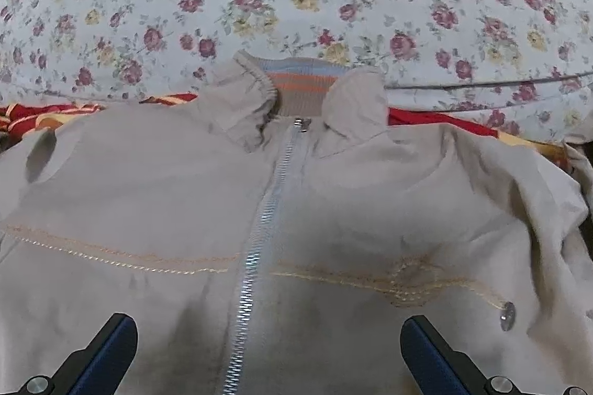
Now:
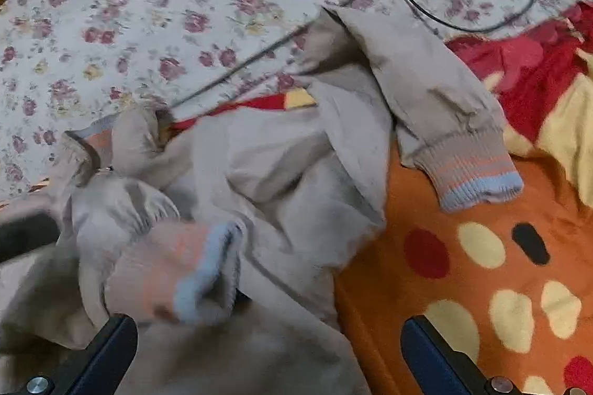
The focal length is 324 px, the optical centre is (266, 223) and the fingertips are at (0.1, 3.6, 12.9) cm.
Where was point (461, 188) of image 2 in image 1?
out of view
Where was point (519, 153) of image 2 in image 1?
out of view
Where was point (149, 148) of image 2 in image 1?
[387, 127]
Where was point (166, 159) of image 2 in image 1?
[411, 151]
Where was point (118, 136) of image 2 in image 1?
[351, 94]
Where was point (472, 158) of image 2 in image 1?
out of view
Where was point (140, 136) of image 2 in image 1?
[380, 107]
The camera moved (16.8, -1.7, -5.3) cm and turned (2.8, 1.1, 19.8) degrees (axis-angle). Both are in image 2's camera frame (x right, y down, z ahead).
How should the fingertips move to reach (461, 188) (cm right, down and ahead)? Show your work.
Same point in image 1: out of view, so can't triangulate
Depth by eye ≈ 17.1 cm
Right of the camera ≈ 11.9 cm
Down from the camera ≈ -2.1 cm
From the fingertips = (right, down, depth) - fingertips = (11.9, -2.1, 17.1) - (0.1, 3.6, 12.9) = (11.8, -5.7, 4.2) cm
Between the fingers? no
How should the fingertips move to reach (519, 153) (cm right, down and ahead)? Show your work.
Same point in image 1: out of view, so can't triangulate
Depth by eye ≈ 18.8 cm
Right of the camera ≈ 19.5 cm
Down from the camera ≈ -5.4 cm
From the fingertips = (right, down, depth) - fingertips = (19.5, -5.4, 18.8) - (0.1, 3.6, 12.9) = (19.4, -9.0, 5.9) cm
Between the fingers? no
